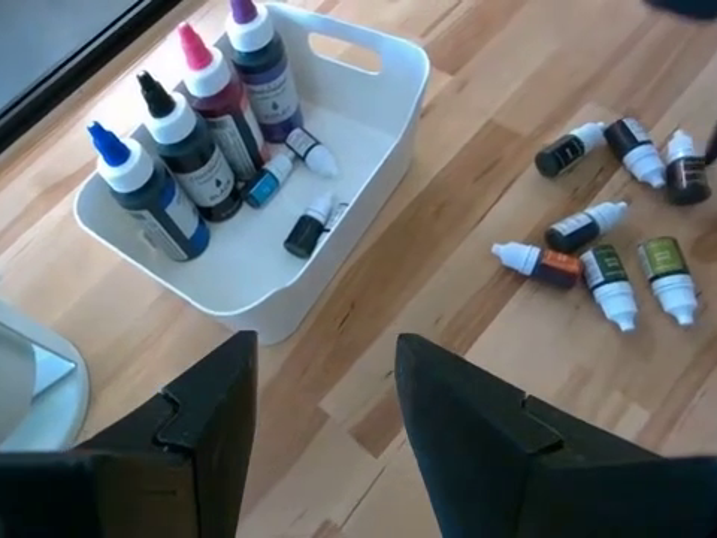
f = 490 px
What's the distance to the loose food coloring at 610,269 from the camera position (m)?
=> 0.272 m
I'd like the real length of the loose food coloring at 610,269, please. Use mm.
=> 49 mm
